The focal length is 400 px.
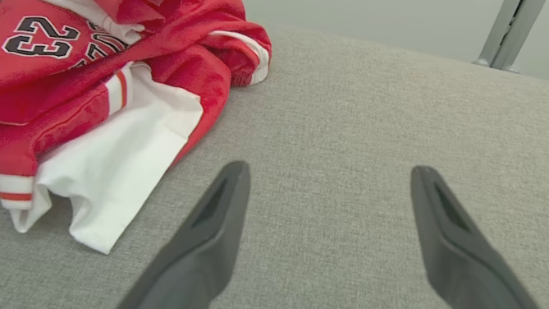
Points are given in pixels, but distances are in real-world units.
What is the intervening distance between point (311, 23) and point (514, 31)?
0.414 meters

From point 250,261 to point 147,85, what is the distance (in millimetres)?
141

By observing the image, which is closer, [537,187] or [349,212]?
[349,212]

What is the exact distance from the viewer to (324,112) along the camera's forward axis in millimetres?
317

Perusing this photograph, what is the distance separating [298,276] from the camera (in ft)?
0.685

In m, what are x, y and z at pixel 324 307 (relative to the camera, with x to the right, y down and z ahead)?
(0.025, 0.077, 0.198)

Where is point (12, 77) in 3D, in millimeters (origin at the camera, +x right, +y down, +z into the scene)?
(-130, -38, 211)

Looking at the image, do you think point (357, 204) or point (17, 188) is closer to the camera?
point (17, 188)

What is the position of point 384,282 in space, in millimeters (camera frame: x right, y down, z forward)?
(59, 69, 209)

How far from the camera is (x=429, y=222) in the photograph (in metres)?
0.085

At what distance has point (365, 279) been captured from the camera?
0.209m

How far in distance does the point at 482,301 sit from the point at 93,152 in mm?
197

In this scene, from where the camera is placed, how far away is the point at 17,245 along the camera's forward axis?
21.1 cm

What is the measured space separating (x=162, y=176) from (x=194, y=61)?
91 mm

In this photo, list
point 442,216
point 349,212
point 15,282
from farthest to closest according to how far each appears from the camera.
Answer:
point 349,212 > point 15,282 > point 442,216

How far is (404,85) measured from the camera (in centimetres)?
37.1

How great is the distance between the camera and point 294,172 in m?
0.262

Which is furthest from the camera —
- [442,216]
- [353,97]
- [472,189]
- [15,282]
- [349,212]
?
[353,97]

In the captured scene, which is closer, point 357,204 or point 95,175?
point 95,175

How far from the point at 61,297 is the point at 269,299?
97 mm

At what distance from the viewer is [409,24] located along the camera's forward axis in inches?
31.13

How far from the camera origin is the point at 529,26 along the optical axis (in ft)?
2.439

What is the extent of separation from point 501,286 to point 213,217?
58mm
